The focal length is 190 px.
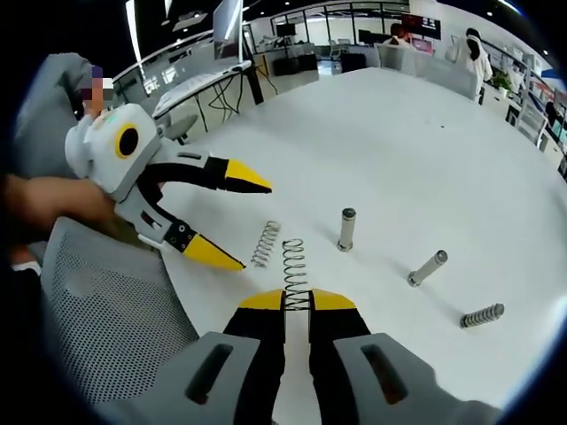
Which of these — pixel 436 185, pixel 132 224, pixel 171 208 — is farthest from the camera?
pixel 171 208

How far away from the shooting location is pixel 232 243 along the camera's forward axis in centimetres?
21.8

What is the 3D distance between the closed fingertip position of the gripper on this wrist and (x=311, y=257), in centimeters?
6.8

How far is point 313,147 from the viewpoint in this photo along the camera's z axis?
31.3cm

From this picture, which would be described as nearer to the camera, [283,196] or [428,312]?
[428,312]

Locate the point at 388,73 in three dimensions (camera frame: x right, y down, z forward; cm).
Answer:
(49.5, -68.4, 67.3)

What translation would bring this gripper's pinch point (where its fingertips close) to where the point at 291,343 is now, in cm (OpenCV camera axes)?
(-0.3, 6.1, 1.2)

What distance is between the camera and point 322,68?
4084 millimetres

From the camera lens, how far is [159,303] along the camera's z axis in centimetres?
17.4

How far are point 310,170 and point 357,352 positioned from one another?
0.253 metres

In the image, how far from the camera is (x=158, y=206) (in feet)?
0.453

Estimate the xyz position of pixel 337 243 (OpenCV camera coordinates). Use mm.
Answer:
(50, 37, 195)

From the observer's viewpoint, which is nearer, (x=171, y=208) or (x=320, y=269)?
(x=320, y=269)

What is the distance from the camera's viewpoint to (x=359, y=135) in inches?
12.48

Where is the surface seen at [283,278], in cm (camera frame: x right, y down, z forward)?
(-0.8, 7.1, 18.1)

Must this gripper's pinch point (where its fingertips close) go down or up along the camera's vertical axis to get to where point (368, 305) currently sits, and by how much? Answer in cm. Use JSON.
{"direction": "down", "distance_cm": 2.9}

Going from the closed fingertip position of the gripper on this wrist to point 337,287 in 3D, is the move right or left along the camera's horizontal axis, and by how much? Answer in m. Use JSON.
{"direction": "right", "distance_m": 0.041}

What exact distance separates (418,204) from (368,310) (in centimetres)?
14.9

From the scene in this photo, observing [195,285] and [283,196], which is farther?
[283,196]

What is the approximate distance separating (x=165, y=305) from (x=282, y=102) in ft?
1.834

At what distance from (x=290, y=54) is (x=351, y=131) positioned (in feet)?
16.960

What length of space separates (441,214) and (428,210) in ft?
0.071

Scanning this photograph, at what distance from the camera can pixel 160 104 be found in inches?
13.19

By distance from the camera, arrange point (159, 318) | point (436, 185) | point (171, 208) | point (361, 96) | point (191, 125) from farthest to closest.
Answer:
point (191, 125) > point (361, 96) > point (171, 208) > point (436, 185) > point (159, 318)

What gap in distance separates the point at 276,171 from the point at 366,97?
39.1 centimetres

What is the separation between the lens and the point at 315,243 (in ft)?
0.654

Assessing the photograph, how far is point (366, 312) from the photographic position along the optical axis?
14.4cm
